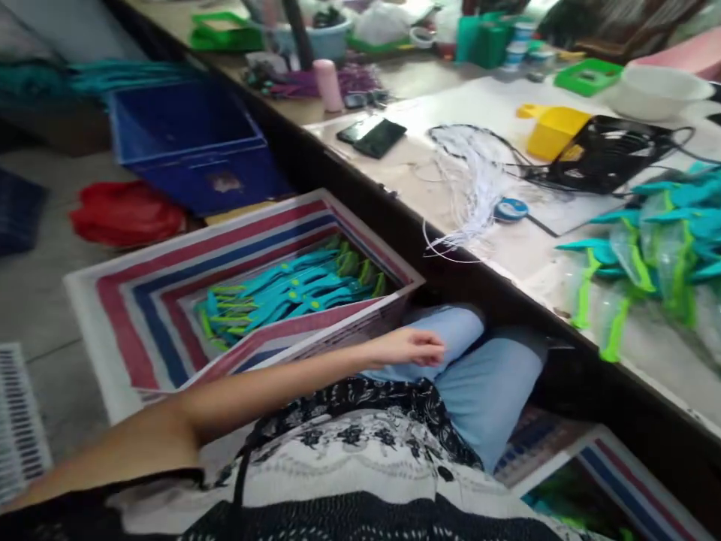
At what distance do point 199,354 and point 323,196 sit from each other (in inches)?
35.37

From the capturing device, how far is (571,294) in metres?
0.347

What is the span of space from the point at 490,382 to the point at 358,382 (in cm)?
23.1

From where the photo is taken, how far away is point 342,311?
2.435ft

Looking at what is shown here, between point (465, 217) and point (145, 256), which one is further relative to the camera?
point (145, 256)

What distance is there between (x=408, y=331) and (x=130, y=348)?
817 millimetres

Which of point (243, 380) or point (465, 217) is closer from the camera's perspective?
point (243, 380)

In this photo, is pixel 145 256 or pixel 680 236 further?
pixel 145 256

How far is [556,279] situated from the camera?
0.366 metres

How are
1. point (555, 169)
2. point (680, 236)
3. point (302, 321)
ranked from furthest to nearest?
point (302, 321) > point (555, 169) > point (680, 236)

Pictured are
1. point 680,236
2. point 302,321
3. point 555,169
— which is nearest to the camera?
point 680,236

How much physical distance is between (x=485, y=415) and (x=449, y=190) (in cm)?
56.1

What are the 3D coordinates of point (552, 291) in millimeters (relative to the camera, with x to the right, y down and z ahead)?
(330, 49, 356)

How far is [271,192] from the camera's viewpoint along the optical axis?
3.336 ft

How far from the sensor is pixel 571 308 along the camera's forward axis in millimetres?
335

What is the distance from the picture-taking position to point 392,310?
0.983 meters

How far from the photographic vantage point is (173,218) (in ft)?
3.289

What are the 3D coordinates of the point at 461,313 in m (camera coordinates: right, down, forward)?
(0.222, 0.124, 0.490)

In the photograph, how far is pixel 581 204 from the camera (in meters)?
0.430

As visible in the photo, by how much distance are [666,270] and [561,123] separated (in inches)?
18.39

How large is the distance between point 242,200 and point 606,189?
1.144m

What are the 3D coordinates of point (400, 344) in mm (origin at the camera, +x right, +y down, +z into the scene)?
(57, 135, 323)

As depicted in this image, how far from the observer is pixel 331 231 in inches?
44.14
